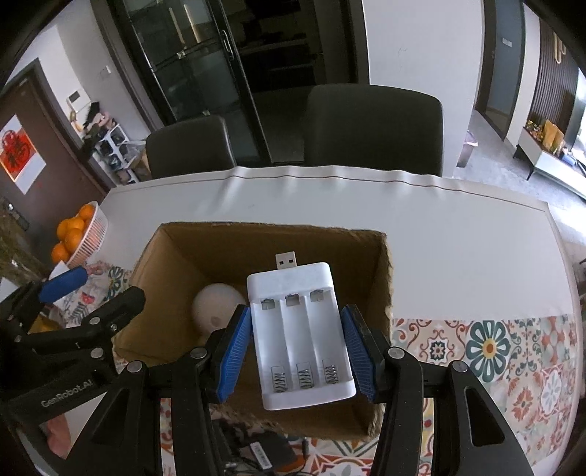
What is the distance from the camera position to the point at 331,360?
0.102 m

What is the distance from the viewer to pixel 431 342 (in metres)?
0.241

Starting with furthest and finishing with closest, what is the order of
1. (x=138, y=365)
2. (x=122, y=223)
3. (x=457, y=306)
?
1. (x=122, y=223)
2. (x=457, y=306)
3. (x=138, y=365)

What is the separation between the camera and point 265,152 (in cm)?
157.0

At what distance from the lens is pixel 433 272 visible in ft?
0.951

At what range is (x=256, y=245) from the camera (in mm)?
214

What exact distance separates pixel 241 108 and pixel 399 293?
1508 millimetres

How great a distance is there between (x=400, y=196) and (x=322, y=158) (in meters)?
0.295

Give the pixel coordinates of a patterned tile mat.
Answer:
(494, 352)

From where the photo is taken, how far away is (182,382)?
2.32 inches

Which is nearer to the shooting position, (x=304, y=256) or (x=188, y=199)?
(x=304, y=256)

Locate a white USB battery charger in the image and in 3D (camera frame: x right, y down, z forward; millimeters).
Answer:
(302, 337), at (3, 43, 109)

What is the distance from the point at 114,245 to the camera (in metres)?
0.465

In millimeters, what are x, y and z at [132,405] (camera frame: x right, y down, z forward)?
(-52, 48, 44)

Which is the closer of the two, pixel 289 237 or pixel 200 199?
pixel 289 237

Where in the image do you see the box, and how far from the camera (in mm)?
(256, 238), 204 mm

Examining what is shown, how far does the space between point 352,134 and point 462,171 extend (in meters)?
1.446

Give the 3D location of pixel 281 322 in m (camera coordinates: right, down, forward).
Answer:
(-0.008, 0.036, 0.113)

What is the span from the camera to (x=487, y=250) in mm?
283

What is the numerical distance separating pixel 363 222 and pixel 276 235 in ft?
0.693
